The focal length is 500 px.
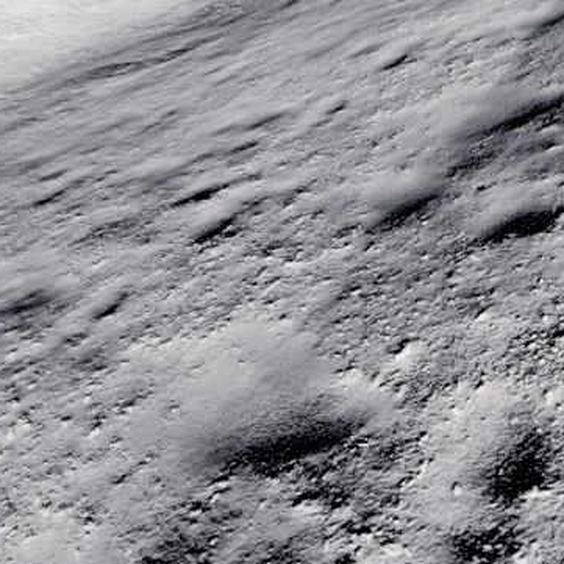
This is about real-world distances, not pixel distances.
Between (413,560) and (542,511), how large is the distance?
67cm

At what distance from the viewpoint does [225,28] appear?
572 inches

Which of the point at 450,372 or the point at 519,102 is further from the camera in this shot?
the point at 519,102

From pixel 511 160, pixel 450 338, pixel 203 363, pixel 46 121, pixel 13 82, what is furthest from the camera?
pixel 13 82

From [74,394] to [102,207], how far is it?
3718mm

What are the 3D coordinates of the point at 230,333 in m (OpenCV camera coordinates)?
(-0.39, 0.43, 4.25)

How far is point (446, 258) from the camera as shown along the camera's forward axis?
3.80 meters

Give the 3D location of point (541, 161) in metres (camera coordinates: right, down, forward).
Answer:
(2.36, -1.09, 4.23)

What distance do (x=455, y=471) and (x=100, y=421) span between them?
271 centimetres

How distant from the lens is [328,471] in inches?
115

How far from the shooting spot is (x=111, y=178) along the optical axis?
8269 mm

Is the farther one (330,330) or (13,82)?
(13,82)

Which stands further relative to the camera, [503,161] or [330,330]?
[503,161]

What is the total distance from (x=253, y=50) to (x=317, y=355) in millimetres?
9644

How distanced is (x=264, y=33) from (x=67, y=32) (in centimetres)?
1250

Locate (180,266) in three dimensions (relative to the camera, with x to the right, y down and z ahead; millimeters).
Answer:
(-1003, -156, 5395)

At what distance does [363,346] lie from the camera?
3.48 m

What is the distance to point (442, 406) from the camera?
9.35ft

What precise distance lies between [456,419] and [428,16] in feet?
26.2

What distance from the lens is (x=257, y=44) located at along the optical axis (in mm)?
11716

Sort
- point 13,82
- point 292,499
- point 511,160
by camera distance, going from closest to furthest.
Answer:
point 292,499, point 511,160, point 13,82

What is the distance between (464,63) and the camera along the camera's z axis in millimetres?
6563

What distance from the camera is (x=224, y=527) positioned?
2.93 metres
